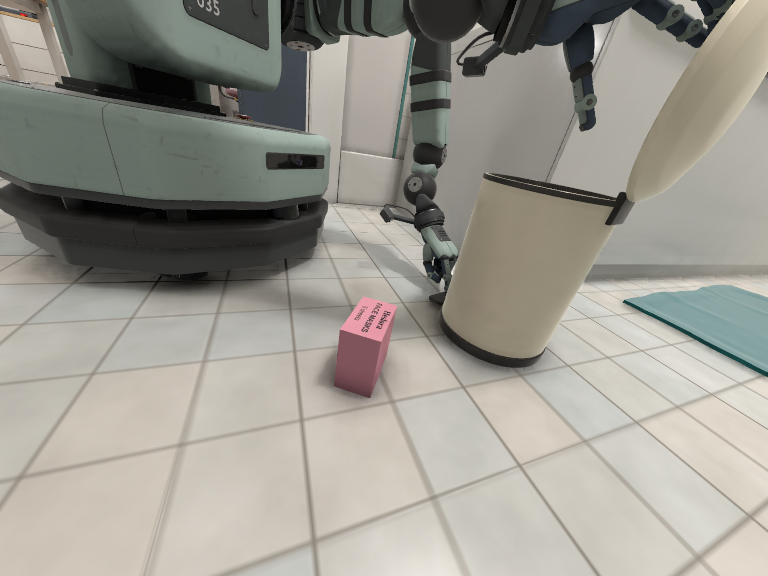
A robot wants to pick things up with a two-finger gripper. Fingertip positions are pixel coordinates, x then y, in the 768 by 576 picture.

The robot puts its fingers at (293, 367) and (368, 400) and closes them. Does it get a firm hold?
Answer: No

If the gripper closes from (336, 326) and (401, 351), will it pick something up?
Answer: Yes

